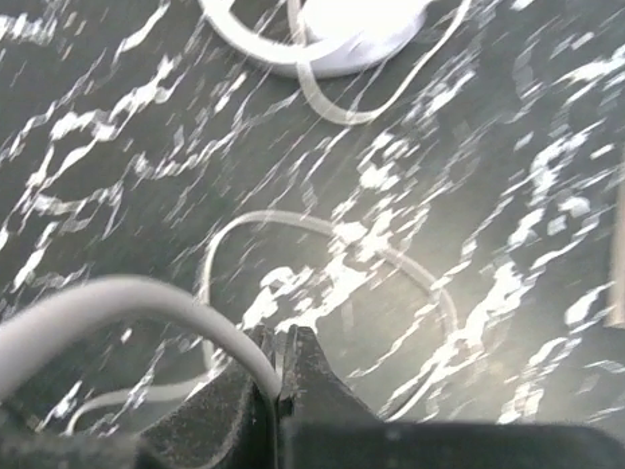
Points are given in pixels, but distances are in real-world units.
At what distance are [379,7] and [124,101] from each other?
21.7 centimetres

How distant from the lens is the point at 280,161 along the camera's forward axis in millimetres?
462

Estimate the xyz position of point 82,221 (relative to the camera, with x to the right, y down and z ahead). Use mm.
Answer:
(-183, -10, 463)

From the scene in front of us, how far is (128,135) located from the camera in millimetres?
473

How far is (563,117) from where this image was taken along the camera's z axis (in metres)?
0.454

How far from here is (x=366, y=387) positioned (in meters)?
0.427

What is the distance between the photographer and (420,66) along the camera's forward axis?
0.463m

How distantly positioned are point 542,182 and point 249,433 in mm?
417

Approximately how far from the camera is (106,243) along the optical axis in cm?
45.9

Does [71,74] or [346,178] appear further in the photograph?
[71,74]

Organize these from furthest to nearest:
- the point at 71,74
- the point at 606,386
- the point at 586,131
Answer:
1. the point at 71,74
2. the point at 586,131
3. the point at 606,386

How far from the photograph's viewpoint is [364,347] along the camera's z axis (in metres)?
0.432

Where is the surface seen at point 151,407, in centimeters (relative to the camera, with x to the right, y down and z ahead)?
(-12.2, 13.2, 43.4)

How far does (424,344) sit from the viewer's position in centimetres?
43.0

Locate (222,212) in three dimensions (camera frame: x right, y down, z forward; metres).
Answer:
(-0.070, -0.016, 0.457)

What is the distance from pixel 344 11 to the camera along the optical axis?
0.407 metres

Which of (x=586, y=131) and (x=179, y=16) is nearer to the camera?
(x=586, y=131)

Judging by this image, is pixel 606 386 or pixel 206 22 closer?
pixel 606 386

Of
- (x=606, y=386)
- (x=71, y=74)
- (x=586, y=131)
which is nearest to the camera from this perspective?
(x=606, y=386)

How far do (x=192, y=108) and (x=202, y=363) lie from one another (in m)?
0.203

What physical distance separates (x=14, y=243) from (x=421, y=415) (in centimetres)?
34.5

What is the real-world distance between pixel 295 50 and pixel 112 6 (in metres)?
0.175

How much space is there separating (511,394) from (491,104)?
0.728 ft
